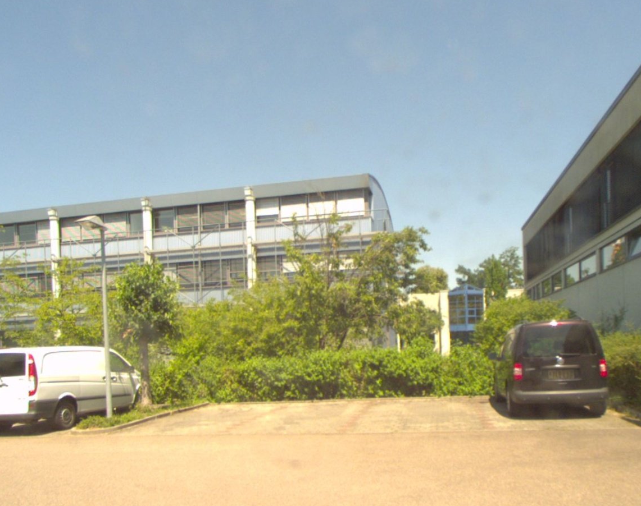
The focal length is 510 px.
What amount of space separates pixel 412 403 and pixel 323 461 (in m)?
6.67

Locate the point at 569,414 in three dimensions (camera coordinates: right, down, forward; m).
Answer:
(4.78, 3.08, 9.38)

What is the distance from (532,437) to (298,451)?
13.1 feet

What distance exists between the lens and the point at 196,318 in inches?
681

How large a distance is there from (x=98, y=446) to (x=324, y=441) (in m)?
4.41

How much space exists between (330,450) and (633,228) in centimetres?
1366

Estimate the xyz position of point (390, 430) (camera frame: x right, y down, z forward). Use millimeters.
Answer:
(1363, 3445, 9491)

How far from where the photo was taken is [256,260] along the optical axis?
2724 centimetres

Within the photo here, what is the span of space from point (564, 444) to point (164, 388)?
462 inches

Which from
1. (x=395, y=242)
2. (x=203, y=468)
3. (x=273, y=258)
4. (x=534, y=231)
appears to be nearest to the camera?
(x=203, y=468)

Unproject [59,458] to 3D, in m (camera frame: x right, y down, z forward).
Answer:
(-4.59, 3.56, 8.42)

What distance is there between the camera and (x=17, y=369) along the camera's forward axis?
33.8 feet

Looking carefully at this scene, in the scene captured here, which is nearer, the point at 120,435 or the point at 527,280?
the point at 120,435

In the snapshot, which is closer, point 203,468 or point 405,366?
point 203,468

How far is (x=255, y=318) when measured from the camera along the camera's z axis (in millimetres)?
15909

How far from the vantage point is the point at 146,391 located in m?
12.3

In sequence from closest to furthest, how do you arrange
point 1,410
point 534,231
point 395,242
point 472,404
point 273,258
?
point 1,410 < point 472,404 < point 395,242 < point 273,258 < point 534,231

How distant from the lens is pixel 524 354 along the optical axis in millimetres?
9268

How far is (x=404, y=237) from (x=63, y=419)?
37.6 feet

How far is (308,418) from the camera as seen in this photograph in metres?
11.5

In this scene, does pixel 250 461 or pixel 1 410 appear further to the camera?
pixel 1 410

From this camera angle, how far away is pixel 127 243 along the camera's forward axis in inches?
1159

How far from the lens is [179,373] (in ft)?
50.3
